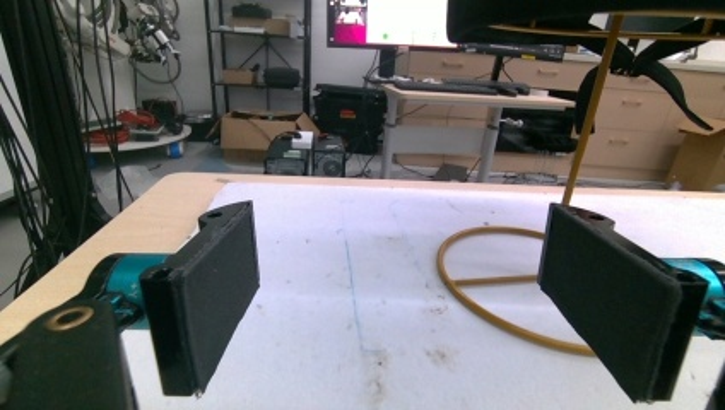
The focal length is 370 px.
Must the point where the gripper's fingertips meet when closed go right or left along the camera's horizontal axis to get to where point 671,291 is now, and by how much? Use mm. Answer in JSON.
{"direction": "right", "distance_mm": 42}

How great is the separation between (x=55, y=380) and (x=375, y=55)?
3.13 meters

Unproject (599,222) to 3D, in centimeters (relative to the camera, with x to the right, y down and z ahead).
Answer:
(5.6, 0.4, 8.7)

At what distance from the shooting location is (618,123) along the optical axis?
2582 mm

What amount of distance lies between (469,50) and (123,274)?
195.2 centimetres

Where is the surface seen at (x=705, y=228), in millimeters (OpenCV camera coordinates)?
(385, 26, 414)

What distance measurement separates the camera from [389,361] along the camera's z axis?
0.21 metres

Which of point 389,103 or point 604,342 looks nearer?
point 604,342

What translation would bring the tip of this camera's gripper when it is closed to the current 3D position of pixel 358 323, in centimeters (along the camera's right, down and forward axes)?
(-1.2, 6.8, 12.2)

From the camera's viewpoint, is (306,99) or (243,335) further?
(306,99)

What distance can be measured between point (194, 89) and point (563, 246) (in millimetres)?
3241

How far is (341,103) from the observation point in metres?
2.71

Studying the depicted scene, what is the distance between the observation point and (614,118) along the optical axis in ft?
8.44

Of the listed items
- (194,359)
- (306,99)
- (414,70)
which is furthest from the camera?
(306,99)

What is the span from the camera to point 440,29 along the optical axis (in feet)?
5.40

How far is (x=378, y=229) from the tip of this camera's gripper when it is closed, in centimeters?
24.7

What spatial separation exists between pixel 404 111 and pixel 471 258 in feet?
7.62

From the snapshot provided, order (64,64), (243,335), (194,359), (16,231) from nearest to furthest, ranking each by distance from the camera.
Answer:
(194,359) < (243,335) < (64,64) < (16,231)

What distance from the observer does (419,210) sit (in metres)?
0.41

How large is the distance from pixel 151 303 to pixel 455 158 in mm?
2705

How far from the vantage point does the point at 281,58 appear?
298.4cm

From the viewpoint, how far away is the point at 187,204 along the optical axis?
0.41 m

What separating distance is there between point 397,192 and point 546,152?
2.59 m

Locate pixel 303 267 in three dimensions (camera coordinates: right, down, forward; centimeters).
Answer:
(-4.6, 4.9, 29.0)

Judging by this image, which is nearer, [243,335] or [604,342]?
[604,342]

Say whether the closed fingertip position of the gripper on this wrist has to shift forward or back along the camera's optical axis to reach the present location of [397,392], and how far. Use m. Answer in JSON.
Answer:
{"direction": "forward", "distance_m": 0.077}

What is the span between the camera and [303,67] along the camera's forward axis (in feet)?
9.27
